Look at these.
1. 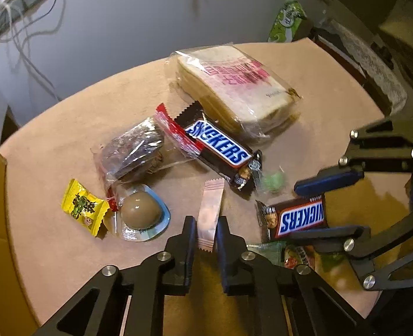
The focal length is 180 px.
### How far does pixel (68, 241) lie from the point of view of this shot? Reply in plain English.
Roughly 0.102 meters from the viewpoint.

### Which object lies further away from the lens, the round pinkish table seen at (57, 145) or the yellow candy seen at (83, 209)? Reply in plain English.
Farther: the round pinkish table

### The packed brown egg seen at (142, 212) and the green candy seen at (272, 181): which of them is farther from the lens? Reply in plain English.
It's the green candy.

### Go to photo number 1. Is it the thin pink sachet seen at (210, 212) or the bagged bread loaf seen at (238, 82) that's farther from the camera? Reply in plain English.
Probably the bagged bread loaf.

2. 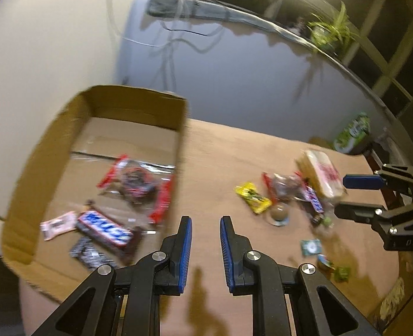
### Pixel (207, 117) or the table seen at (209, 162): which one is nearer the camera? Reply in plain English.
The table seen at (209, 162) is nearer the lens.

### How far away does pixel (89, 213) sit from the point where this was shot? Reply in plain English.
That's 0.150 meters.

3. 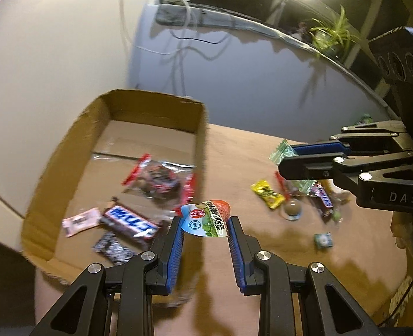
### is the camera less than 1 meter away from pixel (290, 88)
Yes.

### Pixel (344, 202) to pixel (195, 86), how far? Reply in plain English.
~0.628 meters

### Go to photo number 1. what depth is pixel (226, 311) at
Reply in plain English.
Estimated at 0.101 meters.

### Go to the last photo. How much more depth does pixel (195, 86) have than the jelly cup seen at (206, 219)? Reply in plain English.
Approximately 0.533 meters.

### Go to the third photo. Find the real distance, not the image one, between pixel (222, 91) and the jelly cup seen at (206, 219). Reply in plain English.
About 0.648 meters, straight-line.

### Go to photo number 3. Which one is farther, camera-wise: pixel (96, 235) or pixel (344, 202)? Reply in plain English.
The more distant is pixel (344, 202).

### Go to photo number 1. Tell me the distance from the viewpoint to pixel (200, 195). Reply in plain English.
It's roughly 0.136 meters from the lens.

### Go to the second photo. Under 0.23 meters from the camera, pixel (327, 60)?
No.

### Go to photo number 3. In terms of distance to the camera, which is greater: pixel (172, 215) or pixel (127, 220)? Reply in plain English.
Probably pixel (172, 215).

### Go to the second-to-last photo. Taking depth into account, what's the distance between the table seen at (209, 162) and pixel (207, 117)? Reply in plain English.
The distance is about 0.547 meters.

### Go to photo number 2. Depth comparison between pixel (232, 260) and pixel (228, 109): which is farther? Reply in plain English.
Pixel (228, 109), I'd say.

